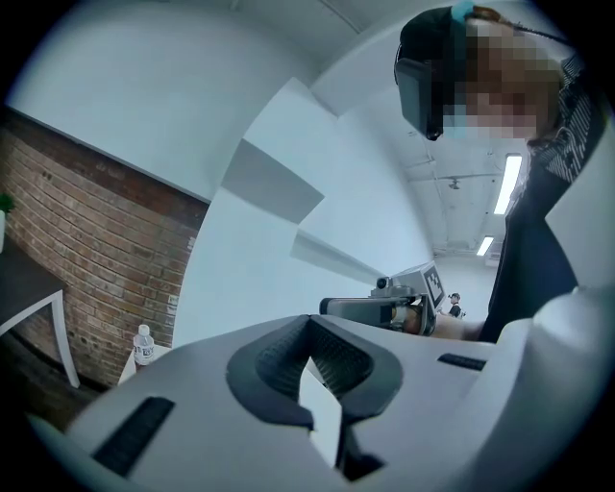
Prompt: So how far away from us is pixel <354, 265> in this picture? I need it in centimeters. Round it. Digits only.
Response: 104

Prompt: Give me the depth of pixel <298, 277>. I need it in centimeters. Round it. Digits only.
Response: 76

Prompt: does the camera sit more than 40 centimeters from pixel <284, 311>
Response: yep

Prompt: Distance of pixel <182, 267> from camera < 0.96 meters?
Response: yep

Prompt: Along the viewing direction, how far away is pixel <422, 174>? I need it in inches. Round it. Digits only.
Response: 61

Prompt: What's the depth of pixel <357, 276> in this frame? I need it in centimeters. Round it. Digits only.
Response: 109

